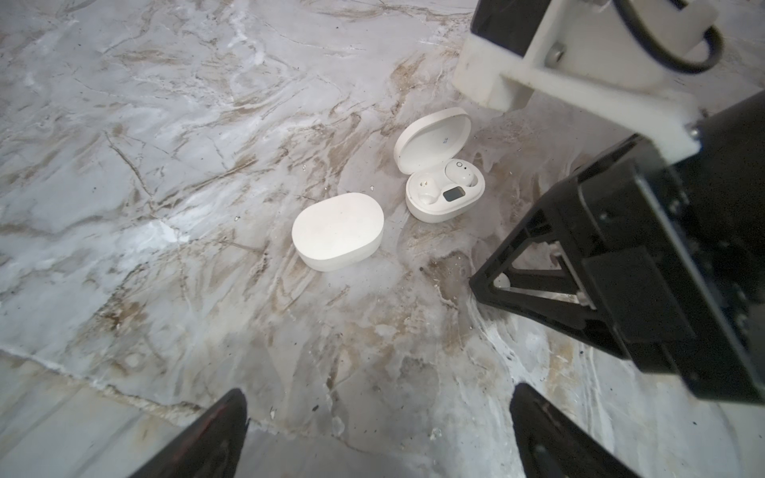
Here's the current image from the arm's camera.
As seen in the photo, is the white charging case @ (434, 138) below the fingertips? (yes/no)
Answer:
no
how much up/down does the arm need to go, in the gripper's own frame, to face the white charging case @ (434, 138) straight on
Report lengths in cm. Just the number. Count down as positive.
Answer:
-7.0
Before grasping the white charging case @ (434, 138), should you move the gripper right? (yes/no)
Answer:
yes
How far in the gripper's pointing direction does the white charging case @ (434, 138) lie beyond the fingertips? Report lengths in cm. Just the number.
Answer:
14.2
